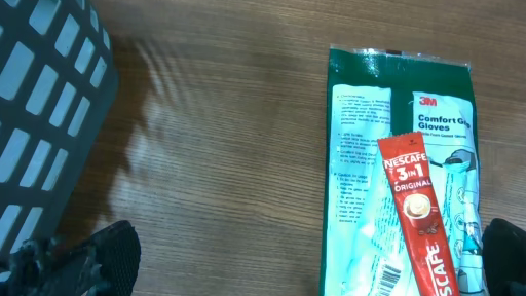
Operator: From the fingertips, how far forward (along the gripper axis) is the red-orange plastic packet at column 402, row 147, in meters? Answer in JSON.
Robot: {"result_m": 0.135}
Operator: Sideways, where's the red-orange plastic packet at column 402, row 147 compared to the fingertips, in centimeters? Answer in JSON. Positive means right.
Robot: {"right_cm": 6.4}
